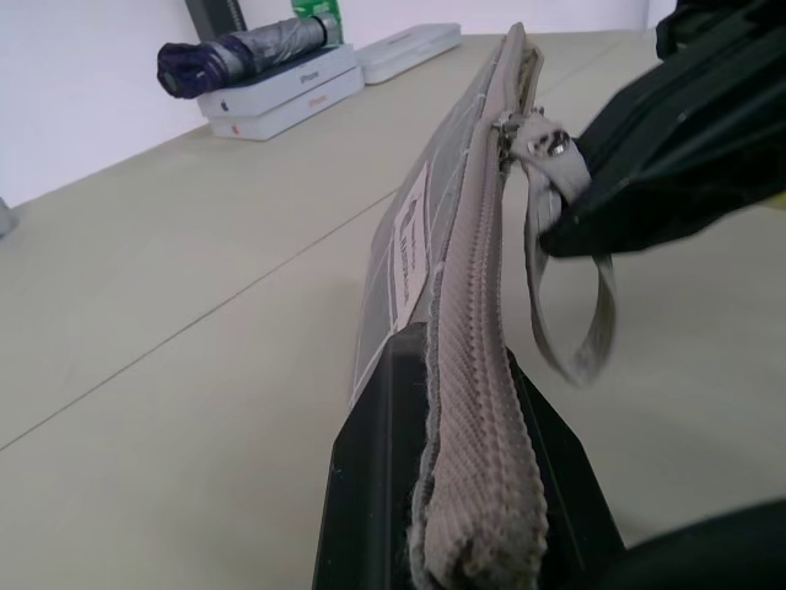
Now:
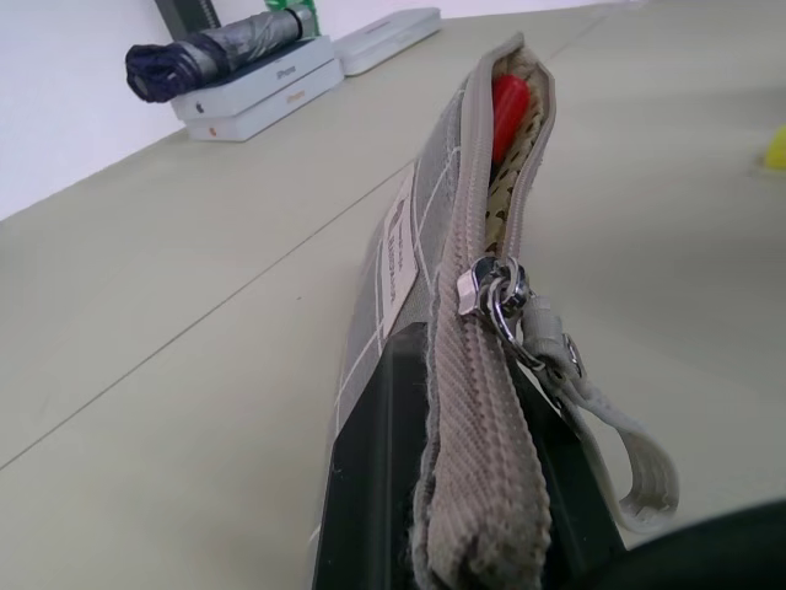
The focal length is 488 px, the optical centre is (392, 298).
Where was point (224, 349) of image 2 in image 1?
[237, 331]
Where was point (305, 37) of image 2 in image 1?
[329, 44]
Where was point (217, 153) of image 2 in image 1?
[239, 150]
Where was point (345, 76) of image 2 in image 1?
[366, 84]
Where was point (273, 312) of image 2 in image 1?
[285, 300]
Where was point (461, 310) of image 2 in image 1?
moved
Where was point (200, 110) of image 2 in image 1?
[225, 108]
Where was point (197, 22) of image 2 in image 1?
[224, 24]
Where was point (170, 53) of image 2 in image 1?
[200, 52]
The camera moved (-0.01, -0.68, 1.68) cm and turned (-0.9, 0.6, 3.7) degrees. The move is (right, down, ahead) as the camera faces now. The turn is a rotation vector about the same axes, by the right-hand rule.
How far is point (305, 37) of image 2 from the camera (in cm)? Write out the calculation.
Match in image 1: (329, 44)
Lens distortion: small
Corrected for the turn = (329, 44) rotated by (0.9, -0.6, -3.7) degrees = (307, 39)
Parallax in x = 307 − 305 = 2 px, too small to triangulate
Depth ≈ 59.7 cm
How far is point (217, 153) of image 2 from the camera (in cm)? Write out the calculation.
Match in image 1: (239, 150)
Lens distortion: small
Corrected for the turn = (239, 150) rotated by (0.9, -0.6, -3.7) degrees = (223, 152)
Parallax in x = 223 − 217 = 6 px, too small to triangulate
Depth ≈ 50.4 cm
